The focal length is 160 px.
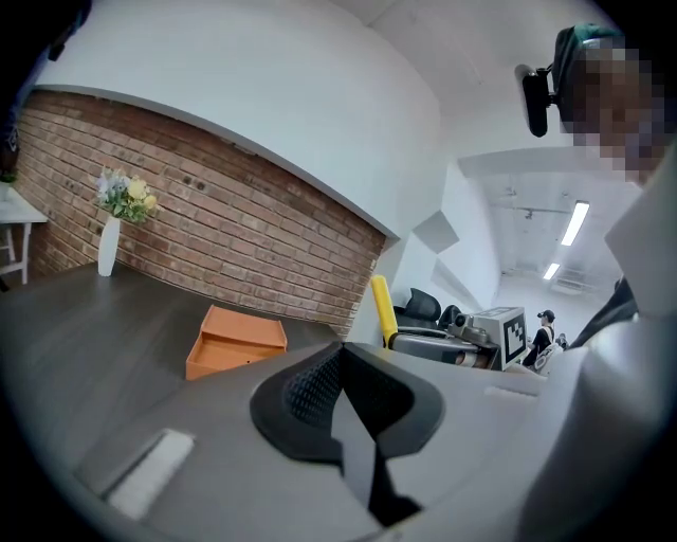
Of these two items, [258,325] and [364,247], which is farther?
[364,247]

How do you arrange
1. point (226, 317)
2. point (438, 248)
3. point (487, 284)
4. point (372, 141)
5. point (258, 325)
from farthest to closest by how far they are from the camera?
1. point (487, 284)
2. point (438, 248)
3. point (372, 141)
4. point (258, 325)
5. point (226, 317)

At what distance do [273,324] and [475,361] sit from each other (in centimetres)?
55.4

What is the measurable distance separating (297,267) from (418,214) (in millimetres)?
776

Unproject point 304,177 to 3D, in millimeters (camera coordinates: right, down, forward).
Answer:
(-171, -415, 641)

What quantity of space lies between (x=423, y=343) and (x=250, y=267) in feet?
2.40

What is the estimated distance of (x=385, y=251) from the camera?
1.04 metres

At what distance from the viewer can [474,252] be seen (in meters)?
1.58

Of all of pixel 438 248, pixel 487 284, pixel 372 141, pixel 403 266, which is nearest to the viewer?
pixel 372 141

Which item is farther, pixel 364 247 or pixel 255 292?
pixel 364 247

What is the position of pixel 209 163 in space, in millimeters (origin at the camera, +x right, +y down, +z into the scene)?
(-561, -451, 480)

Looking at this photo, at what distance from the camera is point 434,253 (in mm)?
1097

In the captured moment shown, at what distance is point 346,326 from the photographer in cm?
104.1

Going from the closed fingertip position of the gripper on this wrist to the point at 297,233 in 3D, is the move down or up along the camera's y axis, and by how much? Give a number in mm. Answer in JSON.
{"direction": "up", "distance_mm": 234}

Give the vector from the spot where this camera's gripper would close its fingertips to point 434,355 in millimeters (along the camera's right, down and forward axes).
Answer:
(95, 42, 41)

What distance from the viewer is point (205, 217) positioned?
52.8 cm

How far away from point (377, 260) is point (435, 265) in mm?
564

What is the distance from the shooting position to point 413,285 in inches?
39.92

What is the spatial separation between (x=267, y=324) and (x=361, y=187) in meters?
0.72

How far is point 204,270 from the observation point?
0.56 meters

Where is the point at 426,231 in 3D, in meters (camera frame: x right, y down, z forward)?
(0.535, -0.245, 0.925)

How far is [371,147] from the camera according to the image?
0.70m

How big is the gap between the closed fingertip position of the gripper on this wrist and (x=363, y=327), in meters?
0.95

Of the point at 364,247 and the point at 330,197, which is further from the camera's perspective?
the point at 364,247

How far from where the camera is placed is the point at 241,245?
0.63 metres

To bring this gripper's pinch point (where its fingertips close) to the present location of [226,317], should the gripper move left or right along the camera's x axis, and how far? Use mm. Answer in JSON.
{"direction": "left", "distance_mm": 361}

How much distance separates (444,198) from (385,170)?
385 millimetres
